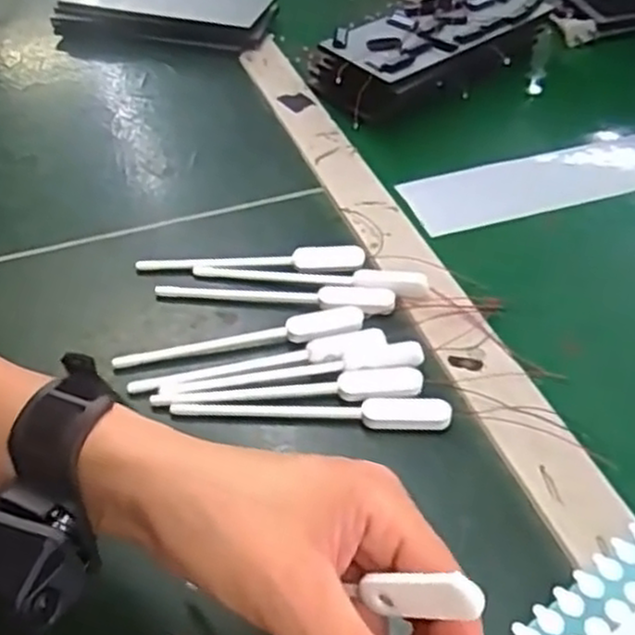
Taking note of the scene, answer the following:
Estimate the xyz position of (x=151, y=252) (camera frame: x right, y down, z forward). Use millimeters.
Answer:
(-110, -43, 483)

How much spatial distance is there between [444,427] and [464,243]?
0.155m

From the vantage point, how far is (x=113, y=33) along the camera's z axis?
26.61 inches

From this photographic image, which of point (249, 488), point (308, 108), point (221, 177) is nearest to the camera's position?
point (249, 488)

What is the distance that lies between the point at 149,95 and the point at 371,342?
345mm

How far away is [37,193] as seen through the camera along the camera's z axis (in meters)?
0.525

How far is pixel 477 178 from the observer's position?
571 mm

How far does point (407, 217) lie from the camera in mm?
524

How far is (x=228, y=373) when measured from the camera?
1.365 feet

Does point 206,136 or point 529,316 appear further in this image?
point 206,136

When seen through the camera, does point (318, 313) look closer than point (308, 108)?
Yes

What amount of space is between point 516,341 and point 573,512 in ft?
0.346

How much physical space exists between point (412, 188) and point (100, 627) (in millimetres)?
359

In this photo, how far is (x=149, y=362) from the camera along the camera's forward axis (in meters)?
0.420

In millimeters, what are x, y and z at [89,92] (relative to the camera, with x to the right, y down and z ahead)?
(-200, -198, 628)

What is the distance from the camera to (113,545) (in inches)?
13.37

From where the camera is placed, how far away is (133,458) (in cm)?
26.2

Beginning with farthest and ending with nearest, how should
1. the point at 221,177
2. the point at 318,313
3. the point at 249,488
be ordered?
1. the point at 221,177
2. the point at 318,313
3. the point at 249,488

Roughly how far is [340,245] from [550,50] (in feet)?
1.146

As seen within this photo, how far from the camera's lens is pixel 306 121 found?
1.961 ft

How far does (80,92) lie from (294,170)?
22.5 centimetres

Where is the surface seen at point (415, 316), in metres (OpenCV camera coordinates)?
(0.057, -0.001, 0.450)

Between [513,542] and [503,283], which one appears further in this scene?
[503,283]
